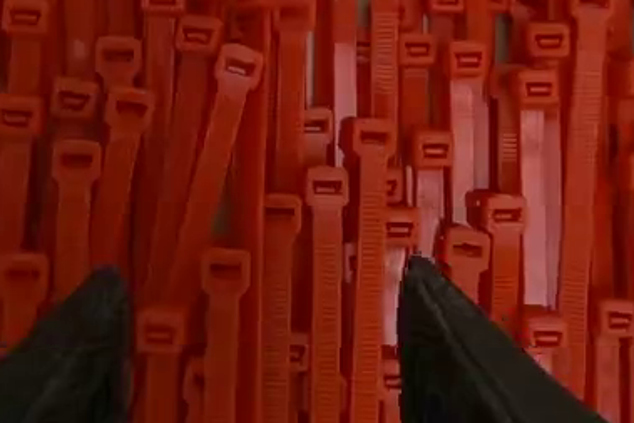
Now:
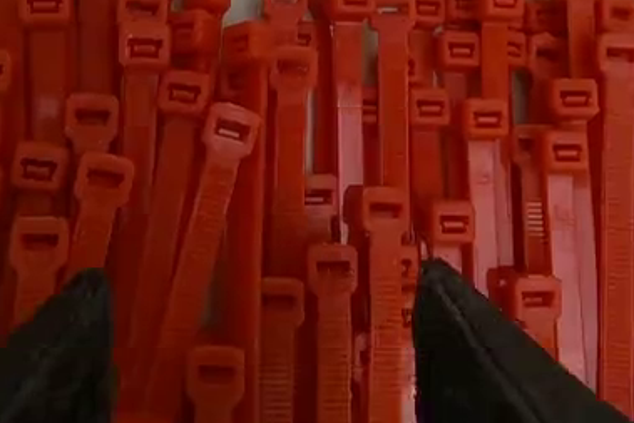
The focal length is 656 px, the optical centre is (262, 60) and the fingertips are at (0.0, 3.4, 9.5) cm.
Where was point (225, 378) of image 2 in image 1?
[233, 275]
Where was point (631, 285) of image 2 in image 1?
[591, 204]
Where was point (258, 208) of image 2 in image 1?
[263, 133]
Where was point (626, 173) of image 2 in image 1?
[592, 107]
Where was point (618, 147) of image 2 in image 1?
[585, 85]
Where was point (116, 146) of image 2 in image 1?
[139, 80]
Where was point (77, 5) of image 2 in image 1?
out of view
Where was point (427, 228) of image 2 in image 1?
[411, 154]
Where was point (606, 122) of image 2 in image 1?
[576, 63]
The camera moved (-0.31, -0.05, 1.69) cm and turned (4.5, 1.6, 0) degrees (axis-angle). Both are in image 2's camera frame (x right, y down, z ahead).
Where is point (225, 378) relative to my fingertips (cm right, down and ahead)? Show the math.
Match in image 1: (233, 275)
Lens distortion: small
With the camera's turn undone = (233, 275) rotated by (-4.5, -1.6, 0) degrees = (213, 334)
Disparity in y = 334 - 378 = -44 px
Pixels from centre = 334 - 60 = 274 px
Depth = (focal length * move down - pixels from centre * move ahead) / disparity = (656 * (-0.05) - 274 * 1.69) / (-44) = (-32.8 - 463.06) / (-44) = -495.86 / (-44) = 11.3 cm
Right of the camera = (x - centre x) * depth / focal length = (225 - 262) * 11.3 / 656 = -0.6 cm
Down from the camera = (y - centre y) * depth / focal length = (378 - 60) * 11.3 / 656 = 5.5 cm
Offset = (right, down, depth) - fingertips = (-0.6, 5.5, 11.3) - (0.0, 3.4, 9.5) = (-0.6, 2.1, 1.8) cm
If I closed now, would that point be between the fingertips? no
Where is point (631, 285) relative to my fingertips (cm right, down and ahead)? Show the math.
Match in image 1: (591, 204)
Lens distortion: small
With the camera's turn undone = (591, 204) rotated by (-4.5, -1.6, 0) degrees = (575, 257)
Disparity in x = 575 - 631 = -56 px
Pixels from centre = 575 - 262 = 313 px
Depth = (focal length * move right - pixels from centre * move ahead) / disparity = (656 * (-0.31) - 313 * 1.69) / (-56) = (-203.36 - 528.97) / (-56) = -732.33 / (-56) = 13.1 cm
Right of the camera ~ 7.5 cm
Down from the camera ~ 4.6 cm
Offset = (right, down, depth) - fingertips = (7.5, 4.6, 13.1) - (0.0, 3.4, 9.5) = (7.5, 1.2, 3.6) cm
If I closed now, would that point be between the fingertips? no
